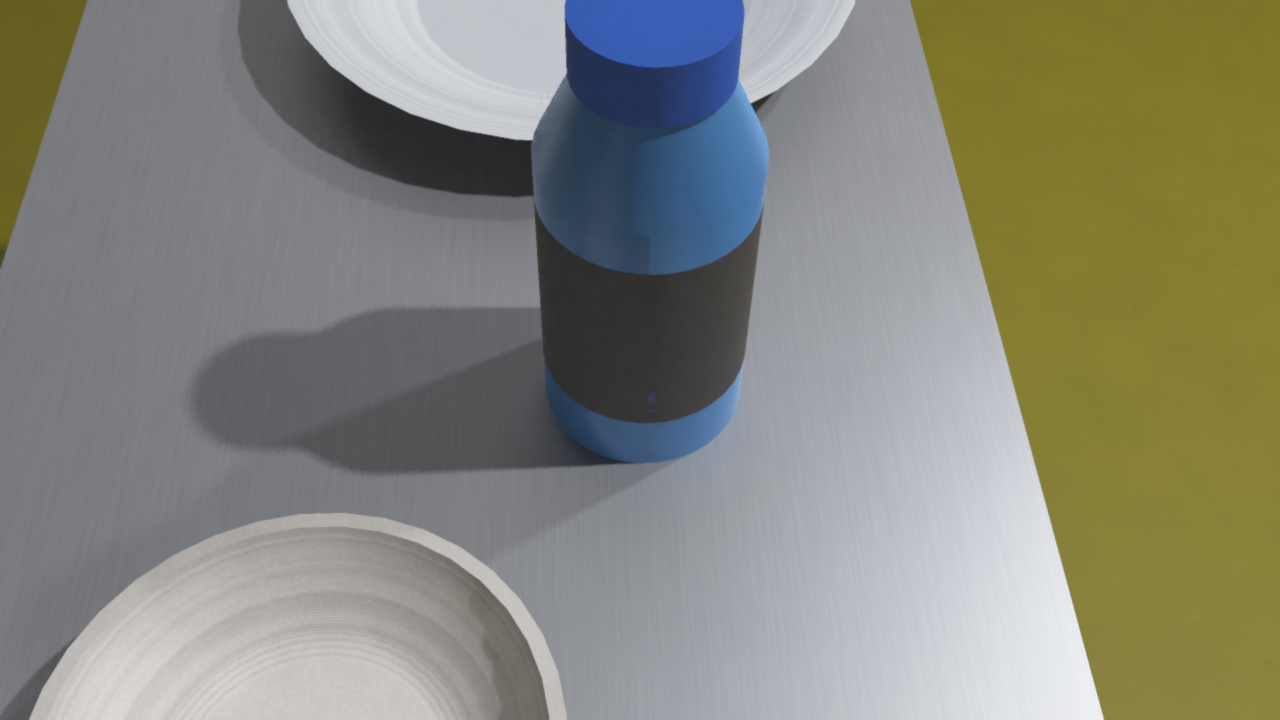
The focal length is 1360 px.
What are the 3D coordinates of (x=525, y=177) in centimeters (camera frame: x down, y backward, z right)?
(-4.7, -34.7, -2.9)

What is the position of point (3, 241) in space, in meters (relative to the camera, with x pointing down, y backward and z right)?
(-0.085, -0.978, -0.458)

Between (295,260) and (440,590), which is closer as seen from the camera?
(440,590)

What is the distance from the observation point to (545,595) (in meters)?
0.274

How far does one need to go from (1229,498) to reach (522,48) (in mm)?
659

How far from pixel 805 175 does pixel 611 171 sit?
0.126m

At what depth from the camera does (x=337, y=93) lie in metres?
0.365

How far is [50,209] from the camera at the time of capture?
1.106ft

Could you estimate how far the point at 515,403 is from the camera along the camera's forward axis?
30.3 centimetres

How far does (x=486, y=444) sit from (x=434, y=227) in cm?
6.7

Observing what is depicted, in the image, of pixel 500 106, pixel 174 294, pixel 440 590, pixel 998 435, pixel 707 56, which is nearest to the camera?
pixel 707 56

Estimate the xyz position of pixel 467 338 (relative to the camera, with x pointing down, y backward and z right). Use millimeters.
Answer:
(-5, -314, -40)

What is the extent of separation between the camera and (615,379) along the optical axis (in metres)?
0.271

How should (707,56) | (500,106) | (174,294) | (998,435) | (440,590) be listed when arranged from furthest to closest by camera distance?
1. (500,106)
2. (174,294)
3. (998,435)
4. (440,590)
5. (707,56)

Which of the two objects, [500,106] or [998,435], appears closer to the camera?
[998,435]

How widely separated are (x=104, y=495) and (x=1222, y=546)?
2.404 ft

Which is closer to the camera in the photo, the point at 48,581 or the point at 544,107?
the point at 48,581

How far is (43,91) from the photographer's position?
3.534 ft

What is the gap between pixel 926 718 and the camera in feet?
0.850

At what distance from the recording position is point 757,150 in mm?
244

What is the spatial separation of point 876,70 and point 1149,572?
555 millimetres

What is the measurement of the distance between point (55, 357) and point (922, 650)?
0.201 metres

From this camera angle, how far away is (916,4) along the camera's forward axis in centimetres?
116.4
